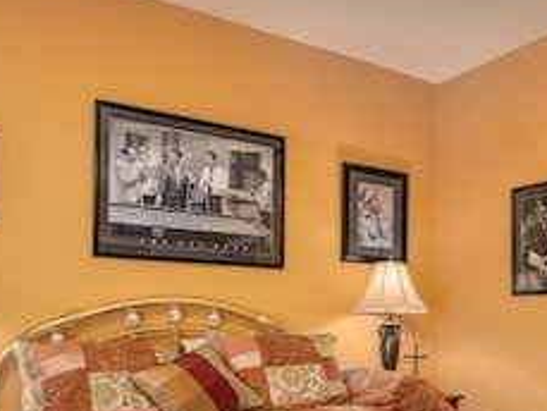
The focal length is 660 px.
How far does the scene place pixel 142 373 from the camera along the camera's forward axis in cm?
279

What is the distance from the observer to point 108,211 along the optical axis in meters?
3.50

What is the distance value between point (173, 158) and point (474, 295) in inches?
79.2

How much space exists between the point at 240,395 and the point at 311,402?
37 cm

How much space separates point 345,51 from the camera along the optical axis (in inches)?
169

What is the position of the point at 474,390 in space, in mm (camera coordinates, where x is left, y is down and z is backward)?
(-1287, 1181, -3956)

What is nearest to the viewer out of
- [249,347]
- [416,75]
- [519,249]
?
[249,347]

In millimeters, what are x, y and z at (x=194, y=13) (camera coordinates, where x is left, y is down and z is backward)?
(376, -985, -3905)

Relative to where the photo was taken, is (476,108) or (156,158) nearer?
(156,158)

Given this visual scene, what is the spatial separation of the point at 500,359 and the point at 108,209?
238 cm

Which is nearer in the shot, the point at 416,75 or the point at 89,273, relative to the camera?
the point at 89,273

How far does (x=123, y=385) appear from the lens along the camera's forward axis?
2.78 m

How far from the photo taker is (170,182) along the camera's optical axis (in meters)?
3.65

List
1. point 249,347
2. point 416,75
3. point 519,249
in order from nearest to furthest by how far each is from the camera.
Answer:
1. point 249,347
2. point 519,249
3. point 416,75

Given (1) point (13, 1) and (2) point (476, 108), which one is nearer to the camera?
(1) point (13, 1)

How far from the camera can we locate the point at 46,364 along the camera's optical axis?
279 cm

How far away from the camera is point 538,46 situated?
12.7 ft

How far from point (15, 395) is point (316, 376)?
54.1 inches

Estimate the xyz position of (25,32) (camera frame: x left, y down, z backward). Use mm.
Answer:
(1100, -752, -3491)

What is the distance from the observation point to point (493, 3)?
11.6ft

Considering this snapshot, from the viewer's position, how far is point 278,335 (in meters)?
3.31

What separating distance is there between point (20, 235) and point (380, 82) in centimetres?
240

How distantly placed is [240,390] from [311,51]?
2.23 m
